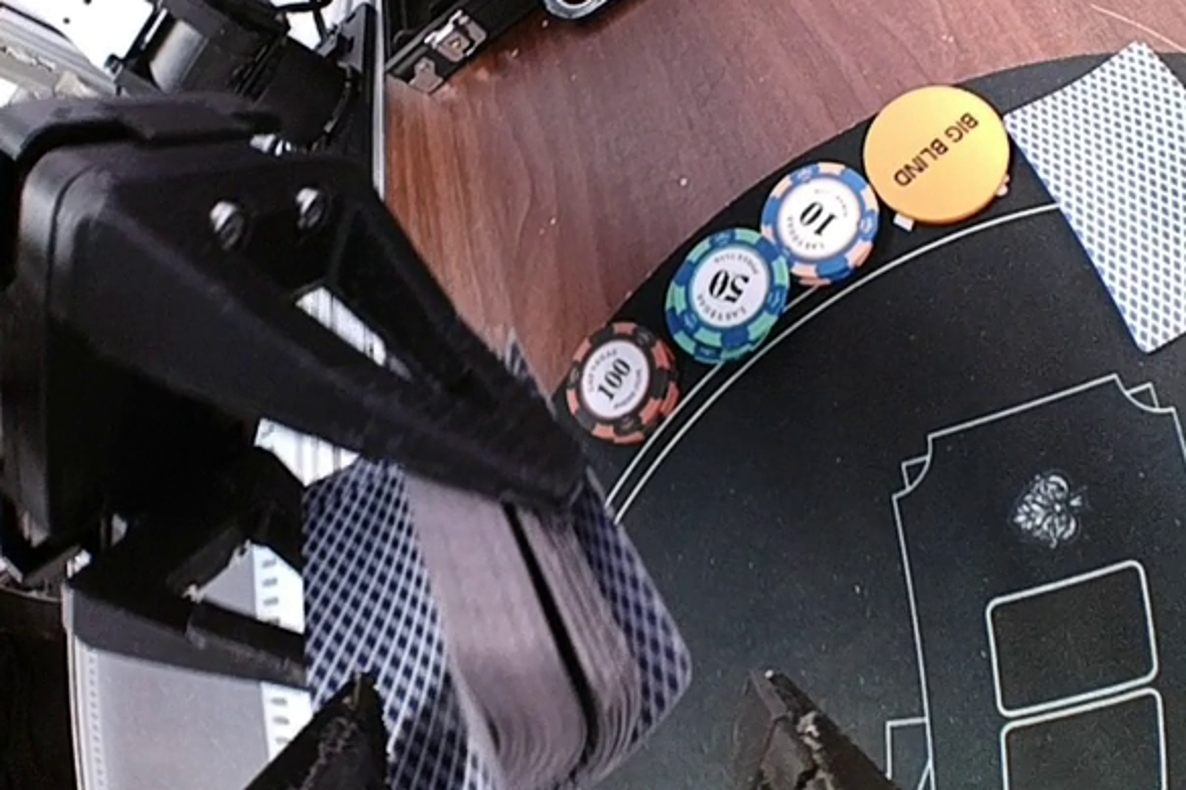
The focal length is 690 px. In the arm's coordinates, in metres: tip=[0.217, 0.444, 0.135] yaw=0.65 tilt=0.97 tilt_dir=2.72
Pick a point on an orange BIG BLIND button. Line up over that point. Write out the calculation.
Orange BIG BLIND button: at (939, 143)
Going straight down, the gripper lands at: (794, 657)
Gap right in the image ≈ 0.074 m
Gap up in the image ≈ 0.145 m
Image right, in the arm's axes = (cos(yaw), sin(yaw)) = (cos(0.65), sin(0.65)) = (0.796, 0.605)
Image up, in the arm's axes = (-sin(yaw), cos(yaw)) = (-0.605, 0.796)
Move = gap right * image right + gap up * image up = 0.074 * (0.796, 0.605) + 0.145 * (-0.605, 0.796) = (-0.029, 0.160) m
Target = tip + move = (0.217, 0.444) + (-0.029, 0.160) = (0.188, 0.604) m
Length of the move = sqrt((-0.029)^2 + 0.160^2) = 0.163 m
Lined up before moving (within 0.02 m)? 0.163 >= 0.02, so no
